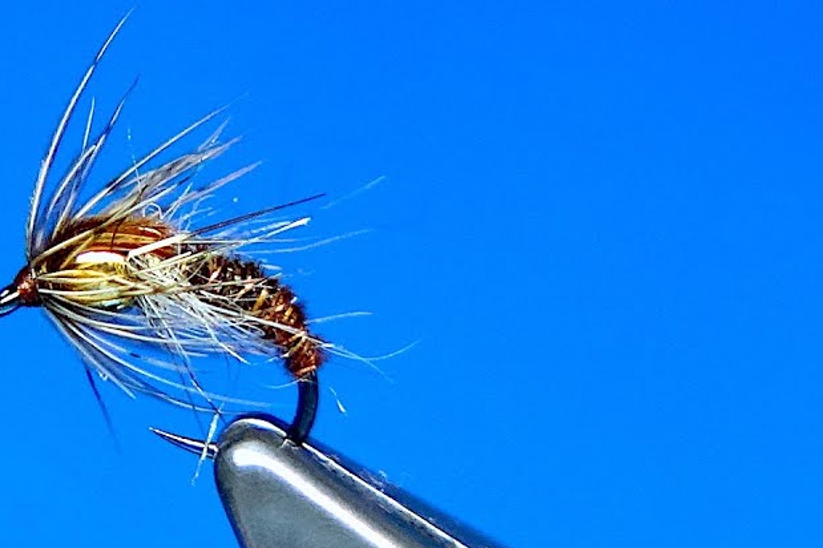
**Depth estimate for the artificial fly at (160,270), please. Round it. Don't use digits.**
Seven centimetres.

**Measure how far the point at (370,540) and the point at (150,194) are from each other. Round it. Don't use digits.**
Two centimetres.

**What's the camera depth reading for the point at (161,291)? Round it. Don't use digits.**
Seven centimetres.

